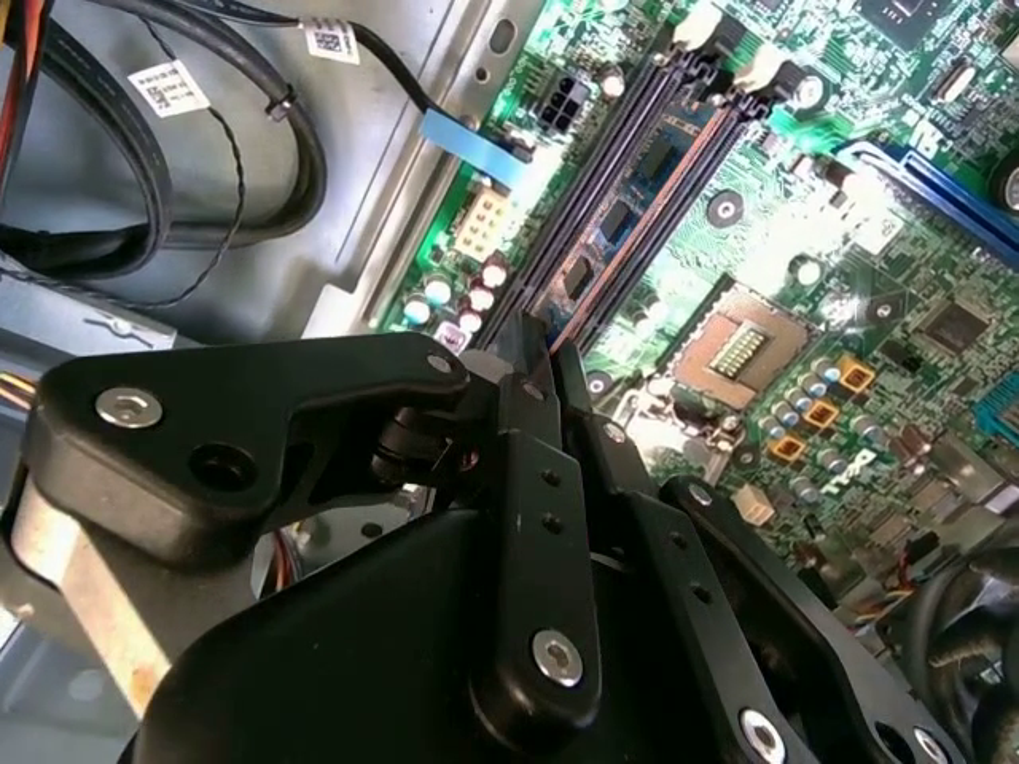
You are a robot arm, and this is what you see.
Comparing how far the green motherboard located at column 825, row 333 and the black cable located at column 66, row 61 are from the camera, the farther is the green motherboard.
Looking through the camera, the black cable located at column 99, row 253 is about 7 inches away.
